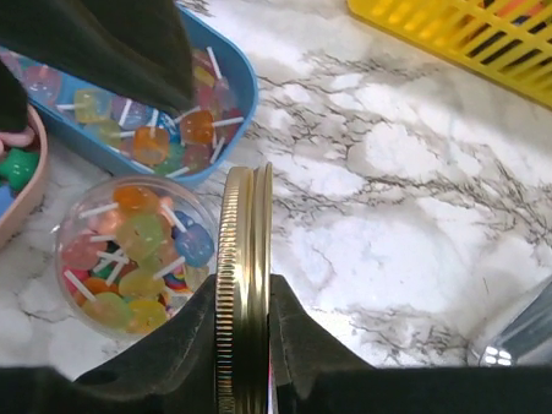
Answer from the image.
From the lens, the spot at column 165, row 81 is about 8.3 cm away.
distance from the spot at column 425, row 172 to the spot at column 360, row 30 is roughly 12.4 cm
The depth of the spot at column 229, row 121 is 29.4 cm.
The range from the camera to the spot at column 299, row 76 is 35.8 cm.
The image puts the spot at column 425, row 172 at a depth of 37.6 cm.
The image puts the spot at column 360, row 30 at a depth of 38.8 cm.
Measured point to point, the spot at column 229, row 121 and the spot at column 165, row 81 are 21.3 cm apart.
